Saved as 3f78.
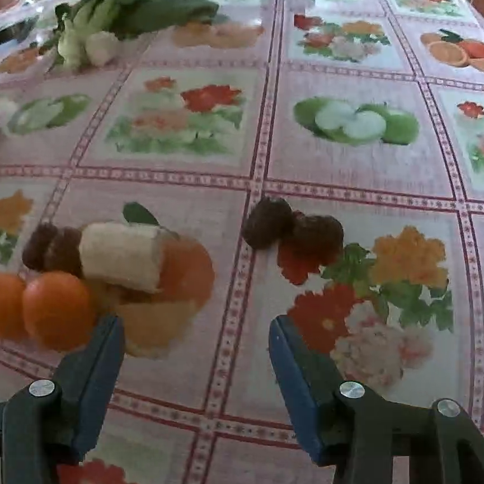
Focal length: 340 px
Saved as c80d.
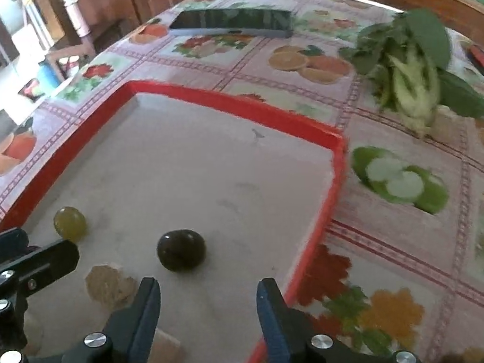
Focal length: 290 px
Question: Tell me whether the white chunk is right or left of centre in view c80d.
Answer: left

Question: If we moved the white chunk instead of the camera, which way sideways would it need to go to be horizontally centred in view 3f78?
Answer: right

